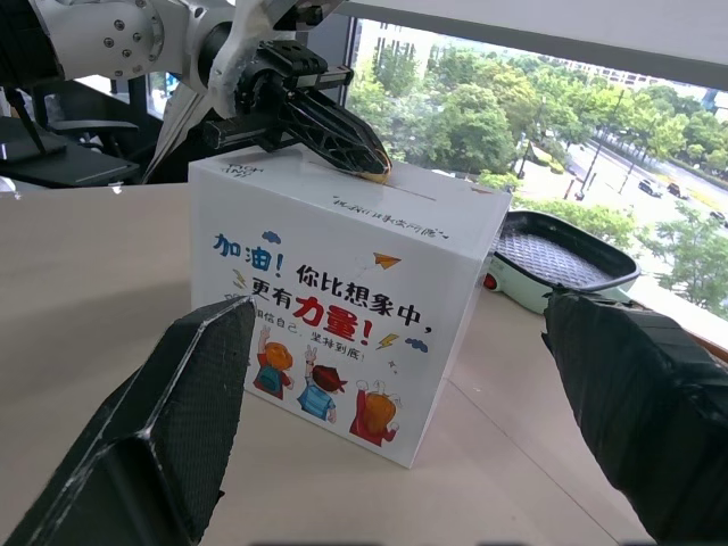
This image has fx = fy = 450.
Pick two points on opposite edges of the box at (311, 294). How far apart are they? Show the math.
Actual size ~ 15.7 cm
Edges: (274, 403), (352, 177)
Size in pixels = sqrt((352 - 274)**2 + (403 - 177)**2) = 239 px
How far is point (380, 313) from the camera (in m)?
0.238
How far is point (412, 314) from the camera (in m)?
0.229
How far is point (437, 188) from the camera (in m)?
0.285
